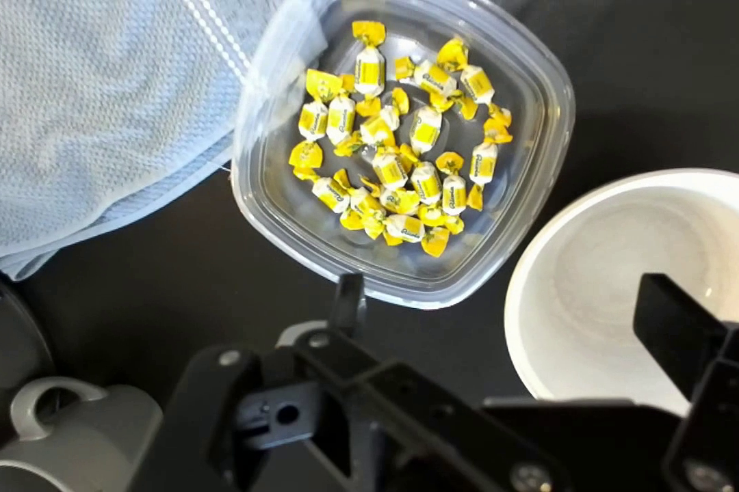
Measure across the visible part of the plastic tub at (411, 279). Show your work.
True size ≈ 17.6 cm
Edges: (243, 91), (551, 186)
Apparent size = √((551 − 243)² + (186 − 91)²) = 322 px
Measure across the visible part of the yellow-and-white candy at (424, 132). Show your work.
True size ≈ 2.8 cm
Edges: (419, 152), (431, 108)
Apparent size = √((431 − 419)² + (152 − 108)²) = 46 px
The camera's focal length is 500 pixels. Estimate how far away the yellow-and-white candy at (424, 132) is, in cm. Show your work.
Distance from the camera = focal length × true size / apparent size = 500 × 2.8 / 46 = 30.4 cm
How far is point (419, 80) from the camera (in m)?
0.30
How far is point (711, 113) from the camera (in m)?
0.30
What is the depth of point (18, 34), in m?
0.32
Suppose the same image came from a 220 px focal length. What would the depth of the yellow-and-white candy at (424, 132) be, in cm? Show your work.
Distance from the camera = focal length × true size / apparent size = 220 × 2.8 / 46 = 13.4 cm
